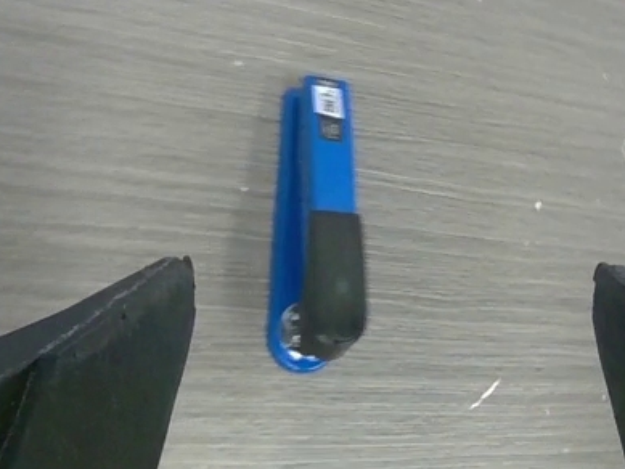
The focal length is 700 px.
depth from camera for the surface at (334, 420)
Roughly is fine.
Roughly 36 centimeters from the viewpoint.
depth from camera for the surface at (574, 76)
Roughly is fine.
Roughly 46 centimeters from the viewpoint.
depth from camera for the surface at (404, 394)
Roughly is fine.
Roughly 37 centimeters from the viewpoint.
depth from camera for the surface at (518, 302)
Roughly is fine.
Roughly 41 centimeters from the viewpoint.
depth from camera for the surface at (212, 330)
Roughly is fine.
Roughly 35 centimeters from the viewpoint.
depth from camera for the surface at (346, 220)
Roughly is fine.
Roughly 33 centimeters from the viewpoint.
